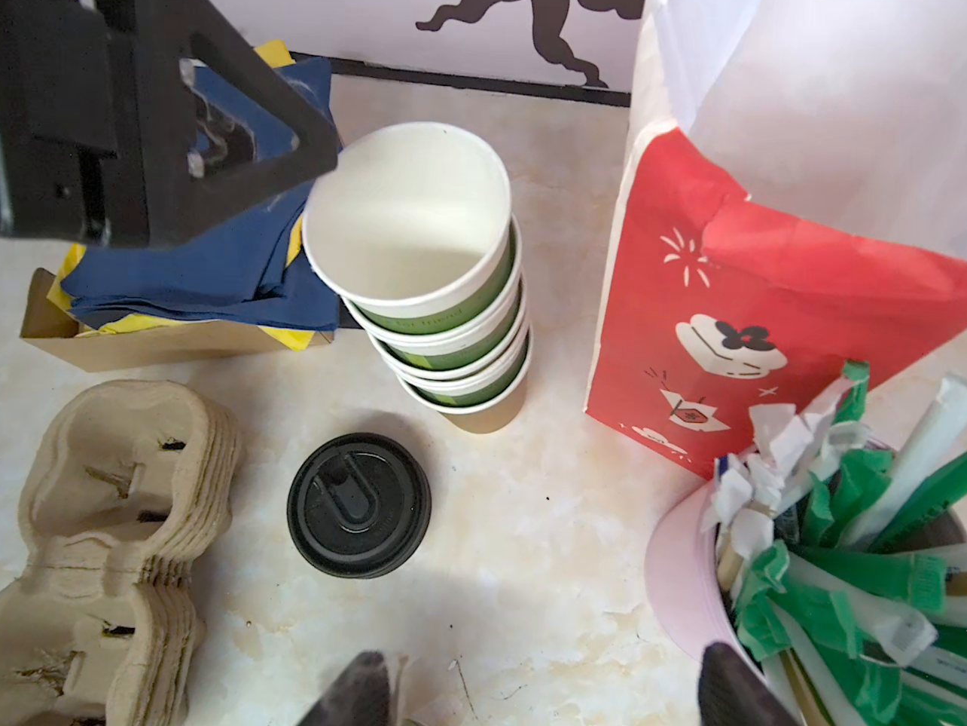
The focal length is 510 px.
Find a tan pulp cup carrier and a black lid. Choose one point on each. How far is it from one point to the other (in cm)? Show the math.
Tan pulp cup carrier: pixel (62, 699), depth ≈ 29.8 cm
Black lid: pixel (358, 508), depth ≈ 32.4 cm
Gap across the image ≈ 19.4 cm
Depth gap = 32.4 - 29.8 = 2.6 cm
Distance = sqrt(gap across the image^2 + depth gap^2) = sqrt(19.4^2 + 2.6^2) = 19.6 cm
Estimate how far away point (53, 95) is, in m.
0.10
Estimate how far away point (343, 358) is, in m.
0.41
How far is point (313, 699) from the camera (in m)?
0.33
